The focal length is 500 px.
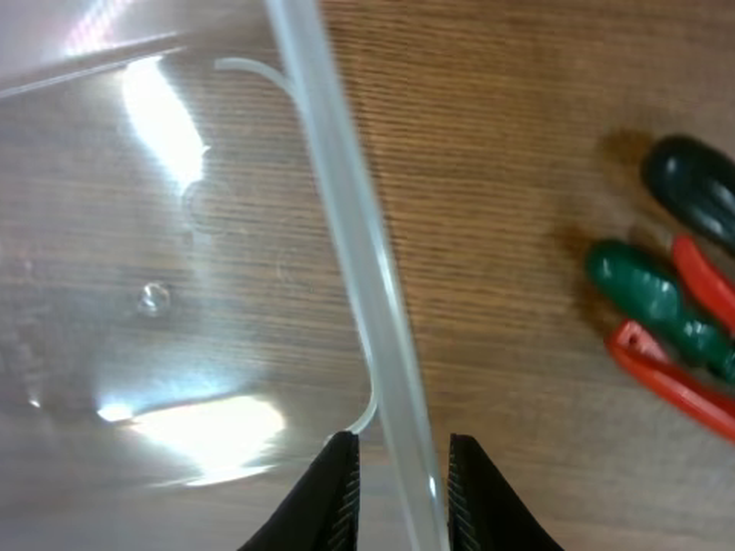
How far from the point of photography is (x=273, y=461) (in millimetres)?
206

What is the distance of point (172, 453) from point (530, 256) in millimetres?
164

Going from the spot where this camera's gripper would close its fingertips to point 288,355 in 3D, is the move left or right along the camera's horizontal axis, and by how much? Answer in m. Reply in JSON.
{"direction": "left", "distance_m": 0.037}

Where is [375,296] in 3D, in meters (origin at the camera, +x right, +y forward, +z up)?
(0.003, 0.183, -0.008)

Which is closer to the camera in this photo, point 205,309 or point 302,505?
point 302,505

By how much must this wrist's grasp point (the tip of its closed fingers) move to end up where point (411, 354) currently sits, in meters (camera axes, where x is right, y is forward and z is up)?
(0.010, 0.093, 0.005)

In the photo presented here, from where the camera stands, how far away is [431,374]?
0.621 feet

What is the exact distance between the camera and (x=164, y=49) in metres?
0.168

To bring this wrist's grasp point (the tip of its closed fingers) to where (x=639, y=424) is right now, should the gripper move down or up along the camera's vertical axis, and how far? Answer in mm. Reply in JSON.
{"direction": "down", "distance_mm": 24}

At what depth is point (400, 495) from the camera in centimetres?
20.5

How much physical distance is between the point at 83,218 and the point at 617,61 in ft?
0.633

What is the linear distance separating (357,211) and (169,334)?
0.287ft

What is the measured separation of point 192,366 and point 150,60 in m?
0.111

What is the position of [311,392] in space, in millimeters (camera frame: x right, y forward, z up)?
(-22, 197, -46)

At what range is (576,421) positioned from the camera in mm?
189

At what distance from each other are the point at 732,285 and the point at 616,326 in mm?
39

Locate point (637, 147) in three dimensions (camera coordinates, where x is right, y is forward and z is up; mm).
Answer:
(91, 160, 43)

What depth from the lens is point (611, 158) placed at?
0.532 feet

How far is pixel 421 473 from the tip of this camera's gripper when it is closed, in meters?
0.118

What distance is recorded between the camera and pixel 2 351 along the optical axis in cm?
20.5

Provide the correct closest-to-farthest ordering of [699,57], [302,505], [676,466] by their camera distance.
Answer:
[302,505], [699,57], [676,466]

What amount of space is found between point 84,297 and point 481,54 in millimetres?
169

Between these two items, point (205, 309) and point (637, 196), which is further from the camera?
point (205, 309)

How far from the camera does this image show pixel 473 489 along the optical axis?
6.9 cm

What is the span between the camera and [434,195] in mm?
172

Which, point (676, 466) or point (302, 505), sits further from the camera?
point (676, 466)

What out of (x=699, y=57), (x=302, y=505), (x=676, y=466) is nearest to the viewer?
(x=302, y=505)
